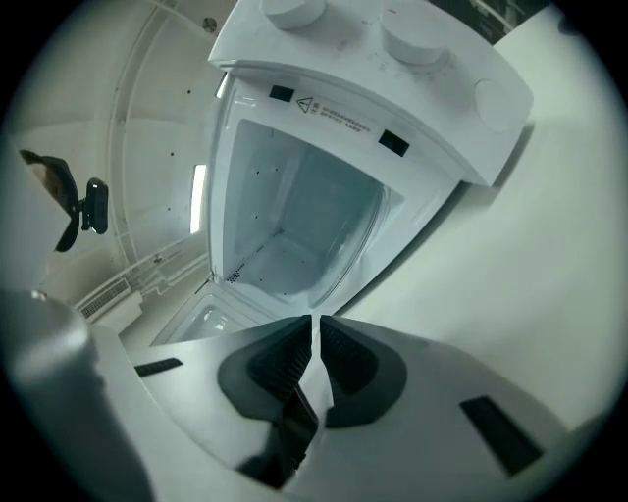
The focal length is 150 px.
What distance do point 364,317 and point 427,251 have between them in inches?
4.34

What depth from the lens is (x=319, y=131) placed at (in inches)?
3.98

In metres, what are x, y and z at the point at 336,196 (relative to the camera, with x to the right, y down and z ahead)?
(0.051, -0.130, 0.369)

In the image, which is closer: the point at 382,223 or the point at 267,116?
the point at 267,116

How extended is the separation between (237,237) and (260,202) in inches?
3.65

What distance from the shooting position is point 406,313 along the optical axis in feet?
0.374

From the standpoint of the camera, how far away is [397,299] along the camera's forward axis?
0.446 ft

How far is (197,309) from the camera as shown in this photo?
0.207m

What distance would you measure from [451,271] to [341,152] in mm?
127

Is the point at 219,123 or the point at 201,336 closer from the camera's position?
the point at 219,123

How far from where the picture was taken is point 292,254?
0.435 meters

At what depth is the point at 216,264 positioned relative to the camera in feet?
0.769

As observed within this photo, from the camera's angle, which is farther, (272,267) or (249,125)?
(272,267)

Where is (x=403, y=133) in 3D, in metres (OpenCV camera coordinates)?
(0.065, -0.084, 0.085)

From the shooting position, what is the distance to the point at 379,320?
146mm

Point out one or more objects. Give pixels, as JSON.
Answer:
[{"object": "plate", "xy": [354, 235]}]

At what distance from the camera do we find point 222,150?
0.126 meters

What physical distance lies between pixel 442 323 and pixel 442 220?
10.0cm
